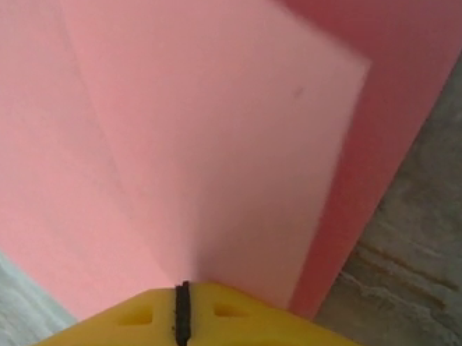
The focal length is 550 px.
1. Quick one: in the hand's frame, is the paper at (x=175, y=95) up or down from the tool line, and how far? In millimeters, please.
up: 32
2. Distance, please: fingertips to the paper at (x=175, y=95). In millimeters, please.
38
